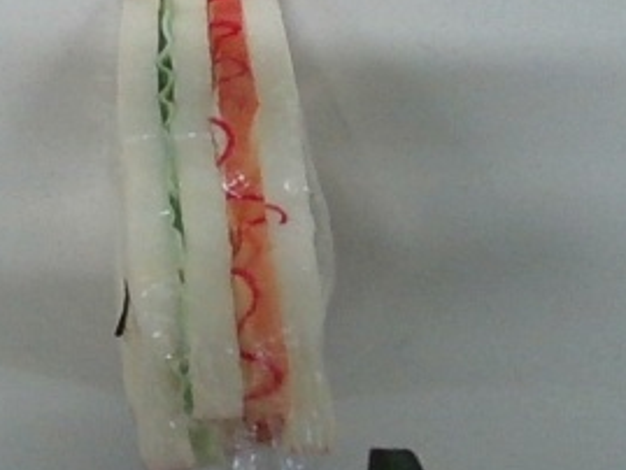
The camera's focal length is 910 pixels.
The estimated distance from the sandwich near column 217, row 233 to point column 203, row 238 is 0.004 m.
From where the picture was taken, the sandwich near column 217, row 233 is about 0.233 m away.
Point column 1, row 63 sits 0.276 m from the camera.
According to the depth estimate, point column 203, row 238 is 0.232 m from the camera.
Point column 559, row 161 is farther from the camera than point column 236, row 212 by 0.076 m.
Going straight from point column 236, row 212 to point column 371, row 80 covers 0.082 m.
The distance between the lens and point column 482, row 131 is 0.306 m.
